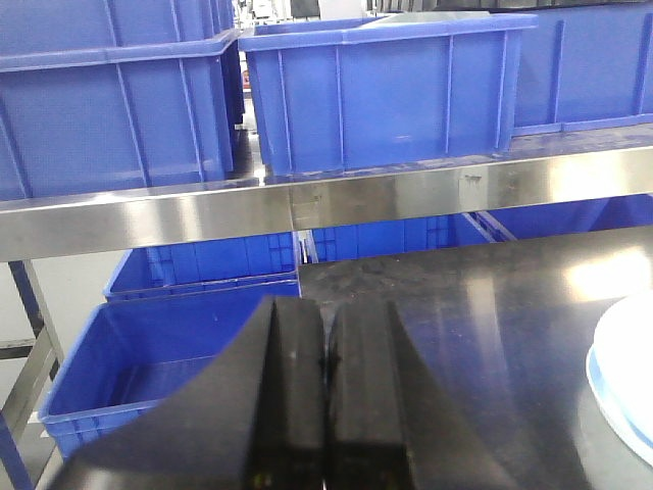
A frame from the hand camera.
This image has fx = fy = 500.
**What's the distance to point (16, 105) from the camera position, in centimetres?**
That's 61.1 cm.

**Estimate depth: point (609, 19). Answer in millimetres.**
The camera is 721 mm from point (609, 19).

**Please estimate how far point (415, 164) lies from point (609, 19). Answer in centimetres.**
~37.9 cm

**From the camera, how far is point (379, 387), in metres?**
It's roughly 0.083 m from the lens.

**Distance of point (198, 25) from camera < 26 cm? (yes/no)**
no

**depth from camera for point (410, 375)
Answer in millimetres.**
Close to 86 mm.

